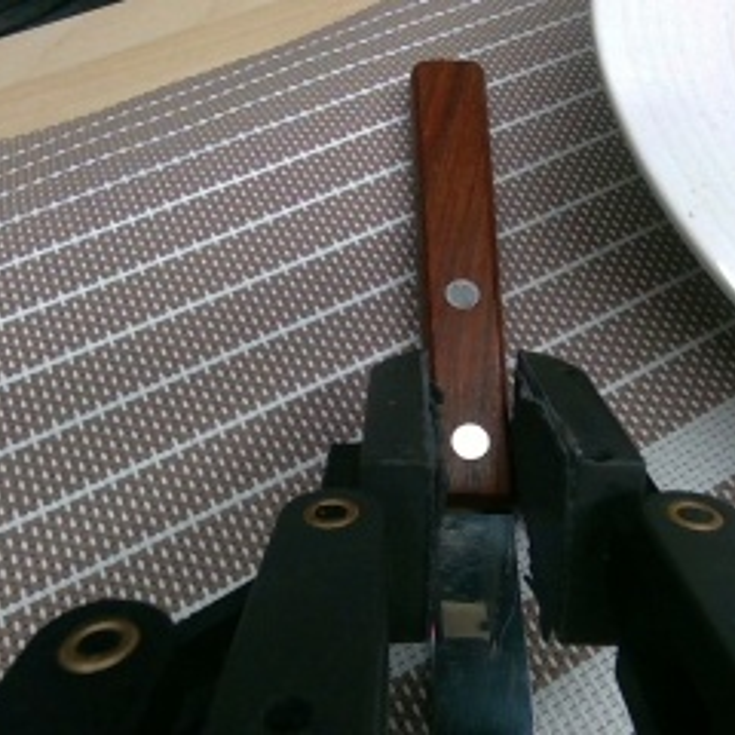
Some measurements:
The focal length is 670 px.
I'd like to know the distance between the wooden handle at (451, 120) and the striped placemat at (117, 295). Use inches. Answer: Estimated: 2.7 in.
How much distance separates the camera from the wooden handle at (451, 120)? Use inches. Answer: Maybe 4.7 in.
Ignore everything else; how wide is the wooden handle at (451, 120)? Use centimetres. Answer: Close to 1.1 cm.
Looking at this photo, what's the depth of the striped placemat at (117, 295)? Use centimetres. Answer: Roughly 12.4 cm.
